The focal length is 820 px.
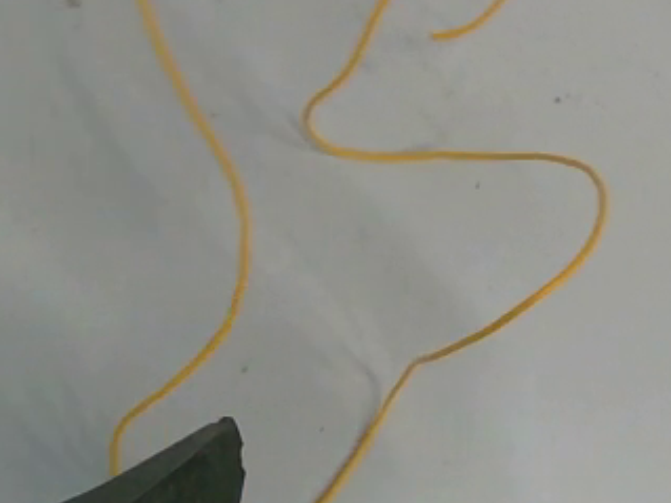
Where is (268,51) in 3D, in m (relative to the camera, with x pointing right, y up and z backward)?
(-0.019, 0.058, -0.256)

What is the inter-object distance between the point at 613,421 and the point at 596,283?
0.047m

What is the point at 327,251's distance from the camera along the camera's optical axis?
0.832 feet

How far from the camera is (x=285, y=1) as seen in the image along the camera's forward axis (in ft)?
0.844

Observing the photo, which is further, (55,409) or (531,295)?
(531,295)

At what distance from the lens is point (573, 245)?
0.867 feet

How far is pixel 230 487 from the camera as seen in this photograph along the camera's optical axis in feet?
0.481

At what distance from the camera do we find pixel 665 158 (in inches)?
10.66

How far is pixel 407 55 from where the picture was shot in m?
0.261

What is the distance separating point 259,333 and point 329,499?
55mm

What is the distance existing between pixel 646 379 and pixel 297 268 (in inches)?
4.82

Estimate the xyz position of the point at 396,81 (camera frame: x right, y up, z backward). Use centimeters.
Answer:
(1.9, 5.2, -26.0)

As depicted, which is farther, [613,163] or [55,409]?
[613,163]

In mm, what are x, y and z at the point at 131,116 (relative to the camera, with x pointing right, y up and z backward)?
(-56, 37, -249)

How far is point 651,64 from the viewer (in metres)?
0.272

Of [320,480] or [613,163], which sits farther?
[613,163]

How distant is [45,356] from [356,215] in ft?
0.316

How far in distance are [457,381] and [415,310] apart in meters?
0.026

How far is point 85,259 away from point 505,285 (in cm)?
12.4

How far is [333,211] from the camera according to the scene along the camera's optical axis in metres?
0.255

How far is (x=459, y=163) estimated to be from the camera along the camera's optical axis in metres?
0.261
